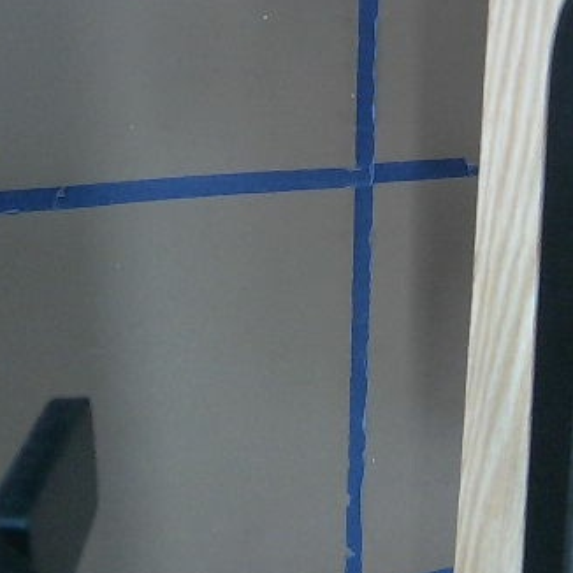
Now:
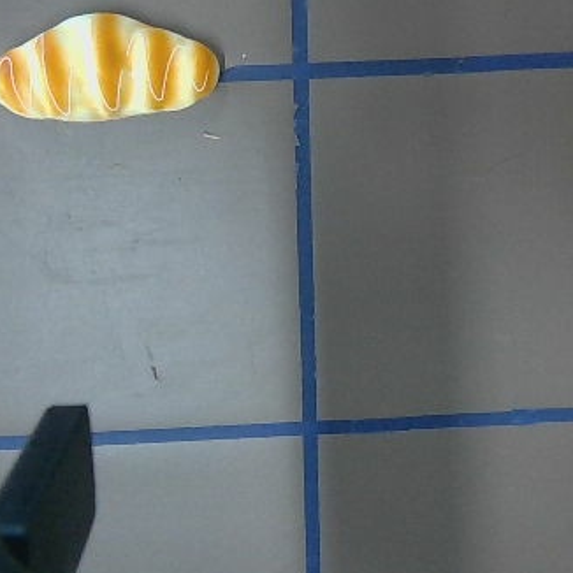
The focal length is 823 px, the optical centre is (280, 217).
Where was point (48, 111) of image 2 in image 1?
out of view
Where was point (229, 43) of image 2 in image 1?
out of view
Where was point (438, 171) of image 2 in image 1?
[39, 347]
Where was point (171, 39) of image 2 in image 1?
out of view
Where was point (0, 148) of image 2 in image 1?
out of view
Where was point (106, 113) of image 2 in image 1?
out of view
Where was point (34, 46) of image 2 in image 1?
out of view
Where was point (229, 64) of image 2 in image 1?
out of view
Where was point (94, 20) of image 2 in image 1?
out of view
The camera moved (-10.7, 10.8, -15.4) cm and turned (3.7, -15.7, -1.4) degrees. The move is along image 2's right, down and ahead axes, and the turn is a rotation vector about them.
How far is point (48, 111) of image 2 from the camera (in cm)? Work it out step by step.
In image 1: out of view, so can't triangulate
Depth ≈ 48.3 cm
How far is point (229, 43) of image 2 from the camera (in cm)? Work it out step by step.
In image 1: out of view, so can't triangulate
Depth ≈ 50.5 cm
